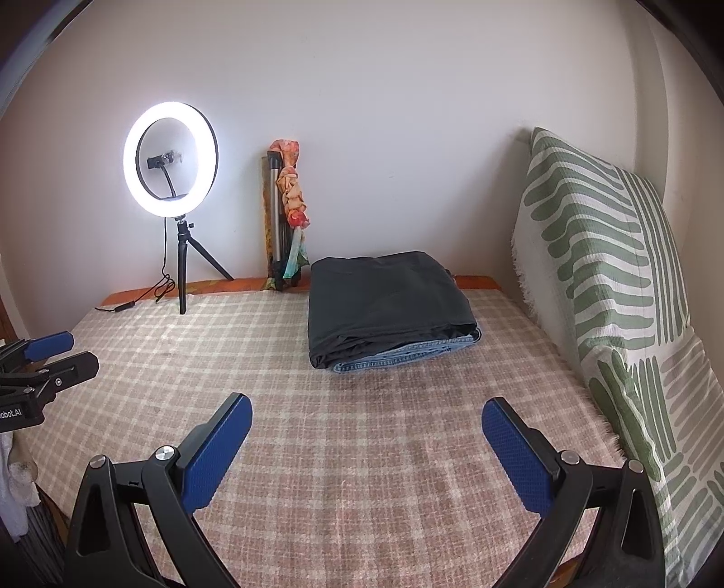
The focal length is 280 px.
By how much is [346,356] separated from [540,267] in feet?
1.463

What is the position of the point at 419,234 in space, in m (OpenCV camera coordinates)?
(0.129, -0.183, 0.629)

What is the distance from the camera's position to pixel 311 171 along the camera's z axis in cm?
53.2

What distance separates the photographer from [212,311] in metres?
0.523

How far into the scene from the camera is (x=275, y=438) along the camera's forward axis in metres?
0.298

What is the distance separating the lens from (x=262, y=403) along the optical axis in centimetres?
34.1

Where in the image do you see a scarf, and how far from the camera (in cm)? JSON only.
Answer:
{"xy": [292, 190], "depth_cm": 48.9}

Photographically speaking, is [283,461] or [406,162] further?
[406,162]

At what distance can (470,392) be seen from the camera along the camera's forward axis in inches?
14.38

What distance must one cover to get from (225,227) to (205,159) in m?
0.200

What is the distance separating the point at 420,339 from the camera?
0.383m

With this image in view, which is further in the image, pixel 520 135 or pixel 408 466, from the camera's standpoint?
pixel 520 135

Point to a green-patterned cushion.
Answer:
(611, 281)

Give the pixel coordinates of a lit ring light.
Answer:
[171,159]

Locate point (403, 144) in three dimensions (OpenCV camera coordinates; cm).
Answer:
(8.3, -35.6, 50.9)

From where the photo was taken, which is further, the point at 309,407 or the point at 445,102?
the point at 445,102

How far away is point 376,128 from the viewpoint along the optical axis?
1.599ft

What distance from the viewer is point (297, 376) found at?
38.7 centimetres

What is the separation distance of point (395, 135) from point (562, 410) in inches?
23.40

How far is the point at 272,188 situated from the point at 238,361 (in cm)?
33.4
